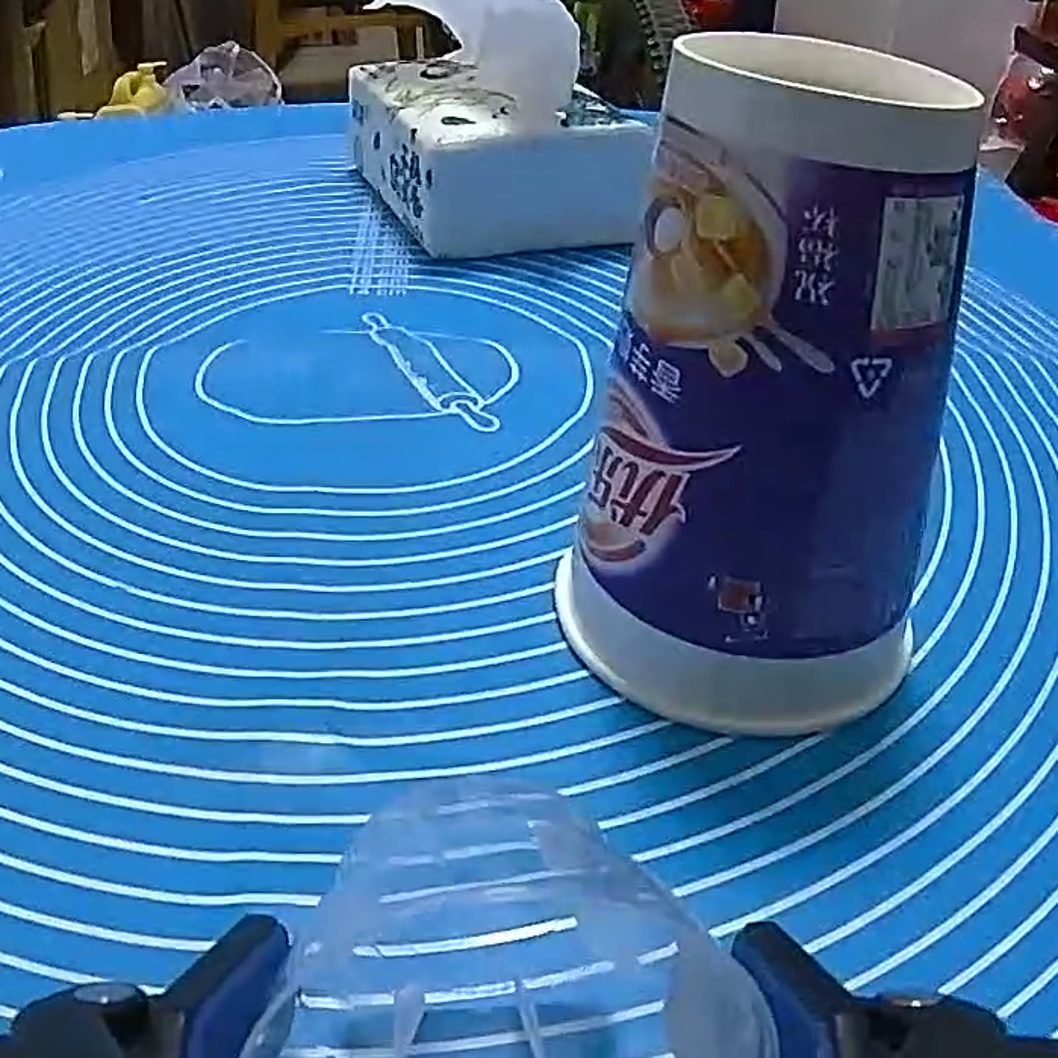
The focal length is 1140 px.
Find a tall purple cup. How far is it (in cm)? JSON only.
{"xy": [765, 395], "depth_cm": 18.1}
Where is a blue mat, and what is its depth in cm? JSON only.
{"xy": [61, 653], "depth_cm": 23.1}
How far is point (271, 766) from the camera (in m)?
0.210
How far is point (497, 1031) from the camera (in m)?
0.163
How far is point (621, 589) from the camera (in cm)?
22.0
